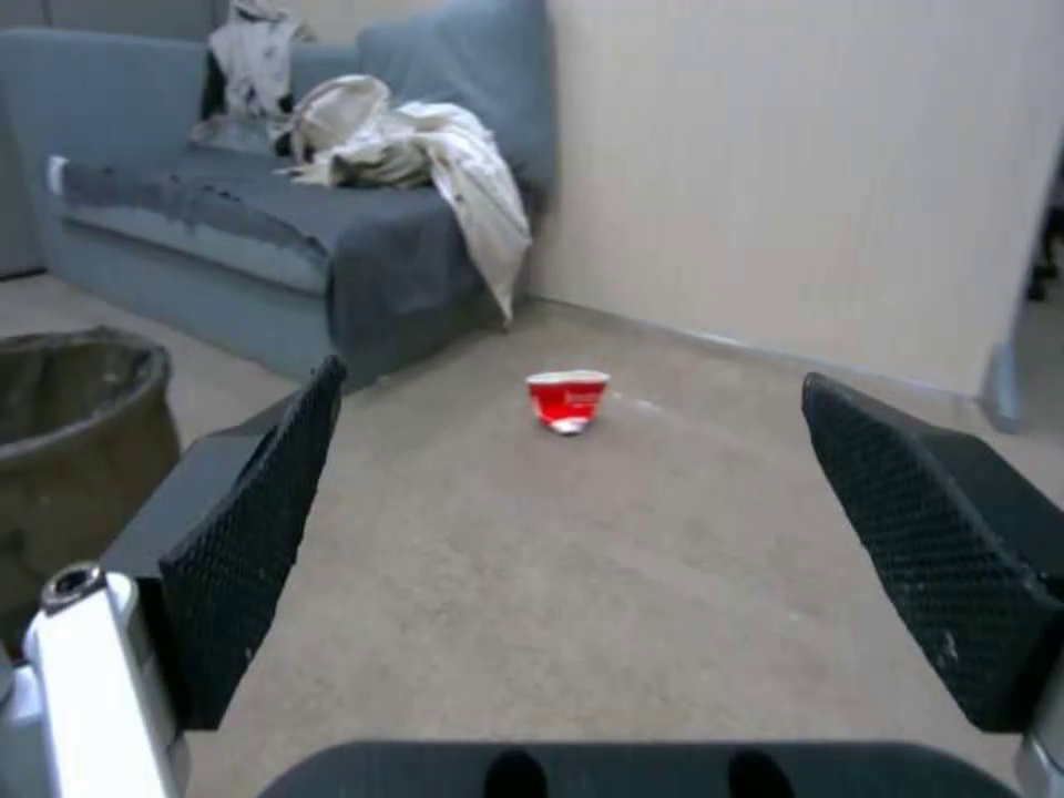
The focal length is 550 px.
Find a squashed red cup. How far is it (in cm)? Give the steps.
Position in the image: (566, 399)
Endpoints: (533, 405), (600, 401)
Size in the image = sqrt((600 - 533)^2 + (405 - 401)^2) = 67 px
Physical size ≈ 12.8 cm
Depth = focal length * physical size / size in the image = 550 * 12.8 / 67 = 105.1 cm
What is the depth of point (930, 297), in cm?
121.0
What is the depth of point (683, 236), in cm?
144.4
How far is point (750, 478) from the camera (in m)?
0.94
